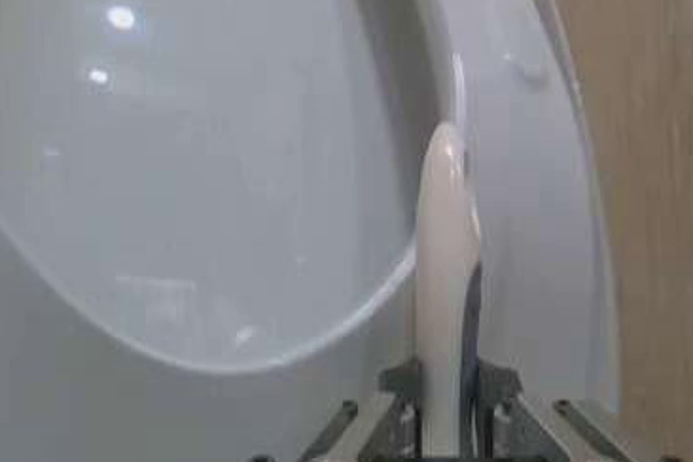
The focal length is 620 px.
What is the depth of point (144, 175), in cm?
26.4
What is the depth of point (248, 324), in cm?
26.2
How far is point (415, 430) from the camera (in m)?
0.166
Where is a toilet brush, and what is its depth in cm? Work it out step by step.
Pixel: (444, 241)
Edge pixels: (415, 288), (477, 290)
Size in pixels = √((477 - 415)² + (290 - 288)²) = 62 px
Real size ≈ 1.9 cm
Distance = focal length · real size / size in pixels = 620 · 1.9 / 62 = 19.0 cm
